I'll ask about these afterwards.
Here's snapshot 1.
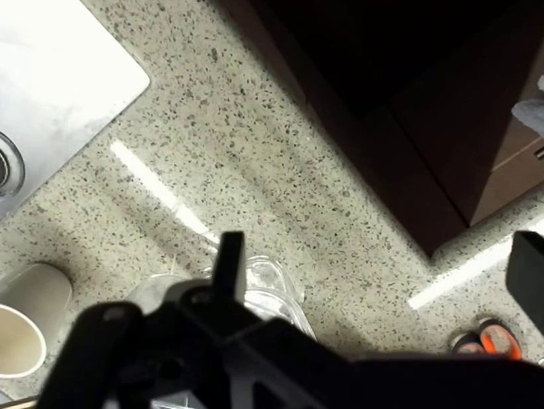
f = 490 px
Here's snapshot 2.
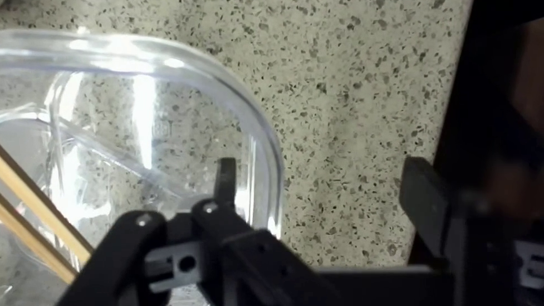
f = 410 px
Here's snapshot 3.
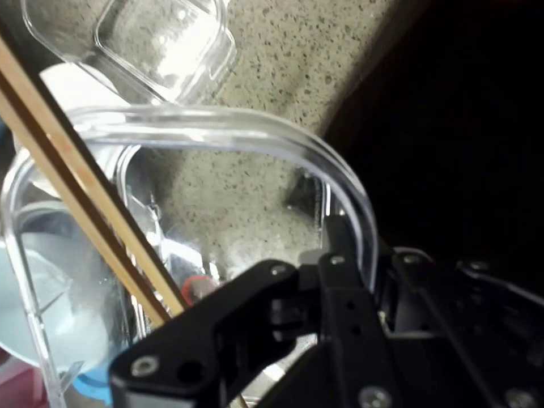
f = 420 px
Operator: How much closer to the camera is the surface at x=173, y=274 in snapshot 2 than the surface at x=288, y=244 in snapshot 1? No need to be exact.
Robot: 404 mm
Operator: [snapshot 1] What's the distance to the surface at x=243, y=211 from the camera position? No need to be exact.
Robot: 507 mm
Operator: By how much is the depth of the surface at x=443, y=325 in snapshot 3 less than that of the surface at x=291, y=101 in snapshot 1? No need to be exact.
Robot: 368 mm
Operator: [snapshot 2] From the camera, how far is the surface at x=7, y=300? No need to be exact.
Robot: 275 mm
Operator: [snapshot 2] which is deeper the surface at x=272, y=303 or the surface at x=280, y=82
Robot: The surface at x=280, y=82
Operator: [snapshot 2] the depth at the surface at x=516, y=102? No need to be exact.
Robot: 1196 mm
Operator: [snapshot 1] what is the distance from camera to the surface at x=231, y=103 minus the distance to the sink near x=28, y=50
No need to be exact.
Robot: -109 mm
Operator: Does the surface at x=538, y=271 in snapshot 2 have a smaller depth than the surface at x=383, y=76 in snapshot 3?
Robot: Yes
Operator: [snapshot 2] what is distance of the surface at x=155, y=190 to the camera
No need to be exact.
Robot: 283 mm
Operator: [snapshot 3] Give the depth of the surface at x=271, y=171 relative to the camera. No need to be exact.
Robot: 419 mm
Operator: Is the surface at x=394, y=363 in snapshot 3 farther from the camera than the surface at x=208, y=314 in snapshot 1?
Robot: No
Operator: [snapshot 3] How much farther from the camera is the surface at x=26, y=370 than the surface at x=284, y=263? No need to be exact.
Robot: 342 mm
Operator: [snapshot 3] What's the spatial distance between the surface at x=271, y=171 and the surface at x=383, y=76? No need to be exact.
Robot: 856 mm
